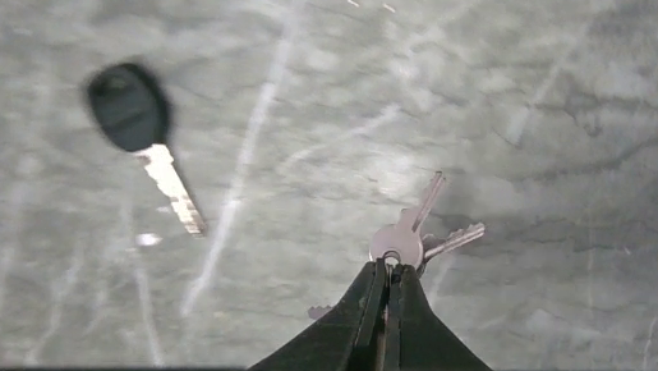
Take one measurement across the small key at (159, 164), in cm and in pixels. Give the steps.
Physical size ≈ 6.3 cm
Opposite edges: (108, 68), (198, 236)
Apparent size = √((198 − 108)² + (236 − 68)²) = 191 px
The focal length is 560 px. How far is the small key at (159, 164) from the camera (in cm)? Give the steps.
Depth = focal length × physical size ÷ apparent size = 560 × 6.3 ÷ 191 = 18.5 cm
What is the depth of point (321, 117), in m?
0.17
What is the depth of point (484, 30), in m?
0.15
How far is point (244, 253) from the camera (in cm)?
19.8
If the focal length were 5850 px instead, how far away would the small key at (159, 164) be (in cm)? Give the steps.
Depth = focal length × physical size ÷ apparent size = 5850 × 6.3 ÷ 191 = 193.0 cm
